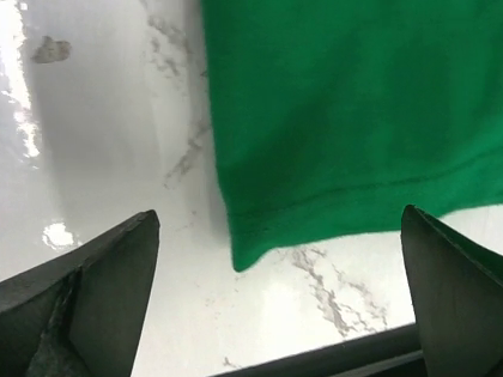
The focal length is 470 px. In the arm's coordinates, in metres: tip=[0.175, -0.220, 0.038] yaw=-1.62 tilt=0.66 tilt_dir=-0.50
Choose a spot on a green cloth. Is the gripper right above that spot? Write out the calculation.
Green cloth: pixel (432, 42)
Where the gripper would land: (268, 210)
Offset right in the picture ≈ 0.061 m
Offset up in the picture ≈ 0.055 m
Picture right, in the arm's axes = (cos(yaw), sin(yaw)) = (cos(-1.62), sin(-1.62)) = (-0.049, -0.999)
Picture up, in the arm's axes = (-sin(yaw), cos(yaw)) = (0.999, -0.049)
Move = offset right × picture right + offset up × picture up = 0.061 × (-0.049, -0.999) + 0.055 × (0.999, -0.049) = (0.052, -0.064) m
Goal = tip + move = (0.175, -0.220) + (0.052, -0.064) = (0.227, -0.284) m
Length of the move = √(0.052² + (-0.064)²) = 0.082 m
Lined up (within 0.02 m)? 0.082 ≥ 0.02, so no
